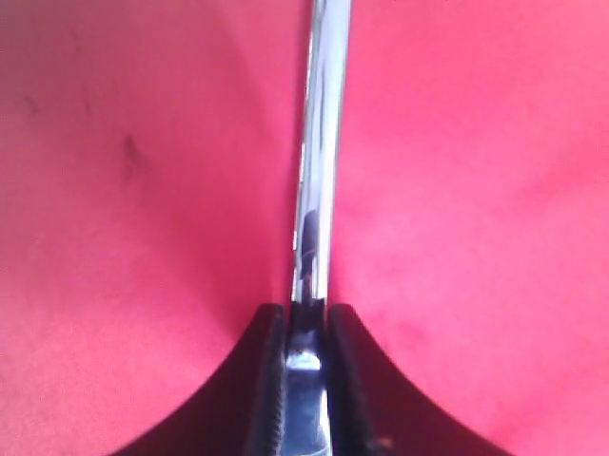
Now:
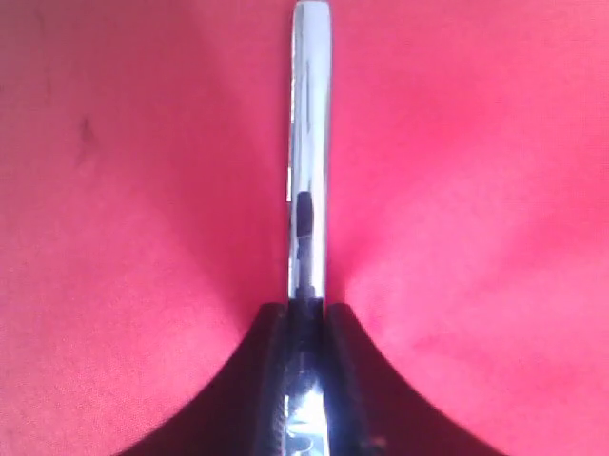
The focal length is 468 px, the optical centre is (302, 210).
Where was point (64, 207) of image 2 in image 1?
[110, 226]
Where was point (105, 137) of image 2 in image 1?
[149, 156]
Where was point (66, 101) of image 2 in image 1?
[109, 122]
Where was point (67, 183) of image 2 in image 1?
[112, 202]
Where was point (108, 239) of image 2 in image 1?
[156, 255]
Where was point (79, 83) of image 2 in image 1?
[121, 104]
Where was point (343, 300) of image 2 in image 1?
moved
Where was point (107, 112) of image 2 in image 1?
[150, 132]
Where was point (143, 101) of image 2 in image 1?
[185, 120]
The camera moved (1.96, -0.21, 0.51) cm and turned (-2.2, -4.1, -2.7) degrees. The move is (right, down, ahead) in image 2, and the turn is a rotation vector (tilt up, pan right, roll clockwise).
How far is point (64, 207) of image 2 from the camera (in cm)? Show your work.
Same point in image 1: (110, 226)
Lens distortion: small
Corrected for the turn = (110, 226) rotated by (2.2, 4.1, 2.7) degrees = (148, 200)
Shift in x = 148 - 64 = 84 px
Pixels from centre = 148 - 302 = -154 px
Depth = (focal length * move right - pixels from centre * move ahead) / shift = (468 * 1.96 - (-154) * 0.51) / 84 = (917.28 - (-78.54)) / 84 = 995.82 / 84 = 11.9 cm
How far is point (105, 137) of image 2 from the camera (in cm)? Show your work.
Same point in image 1: (149, 156)
Lens distortion: small
Corrected for the turn = (149, 156) rotated by (2.2, 4.1, 2.7) degrees = (188, 133)
Shift in x = 188 - 105 = 83 px
Pixels from centre = 188 - 302 = -114 px
Depth = (focal length * move right - pixels from centre * move ahead) / shift = (468 * 1.96 - (-114) * 0.51) / 83 = (917.28 - (-58.14)) / 83 = 975.42 / 83 = 11.8 cm
